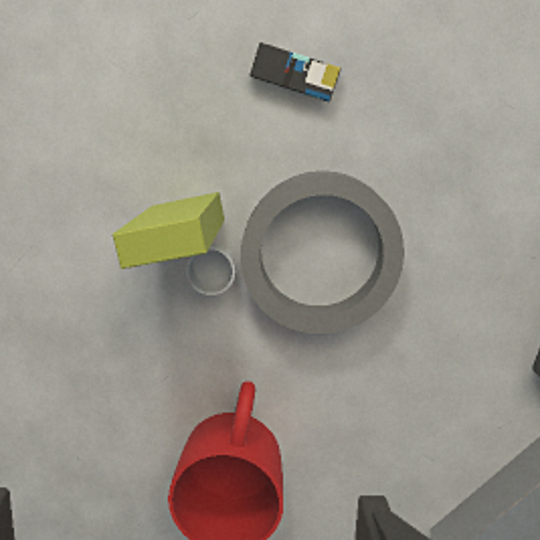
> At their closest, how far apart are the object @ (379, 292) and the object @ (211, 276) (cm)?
0.5 cm
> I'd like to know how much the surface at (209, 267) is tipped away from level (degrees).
1 degree
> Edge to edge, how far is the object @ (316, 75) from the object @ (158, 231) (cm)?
7.2 cm
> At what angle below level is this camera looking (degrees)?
77 degrees
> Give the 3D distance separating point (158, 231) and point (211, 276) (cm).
12.1 cm
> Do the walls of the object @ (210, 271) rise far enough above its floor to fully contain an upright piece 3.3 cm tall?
No
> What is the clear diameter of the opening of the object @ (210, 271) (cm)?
2.8 cm
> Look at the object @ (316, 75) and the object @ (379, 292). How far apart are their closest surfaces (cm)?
4.1 cm
